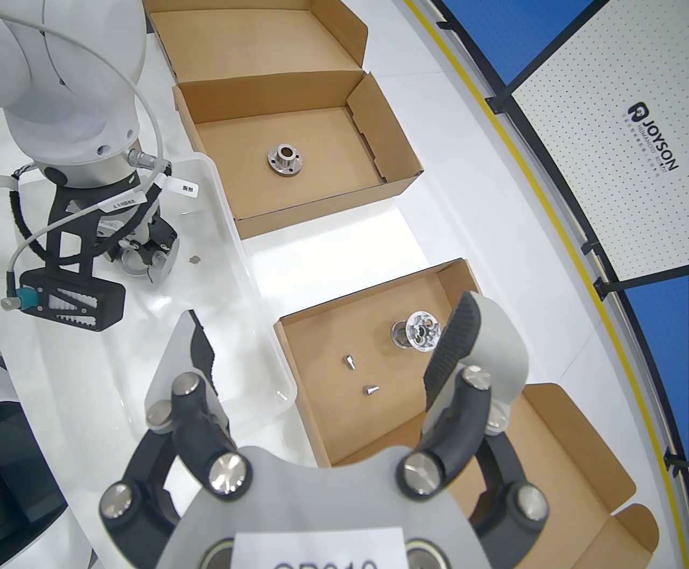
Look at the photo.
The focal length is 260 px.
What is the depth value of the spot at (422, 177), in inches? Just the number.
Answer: 53.2
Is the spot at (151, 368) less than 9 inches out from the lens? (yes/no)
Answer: no
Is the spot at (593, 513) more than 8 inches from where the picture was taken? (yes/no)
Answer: yes
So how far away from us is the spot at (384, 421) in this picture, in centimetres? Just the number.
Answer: 37.5
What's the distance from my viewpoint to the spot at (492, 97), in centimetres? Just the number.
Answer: 169.1
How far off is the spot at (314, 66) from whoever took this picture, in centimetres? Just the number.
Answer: 41.1
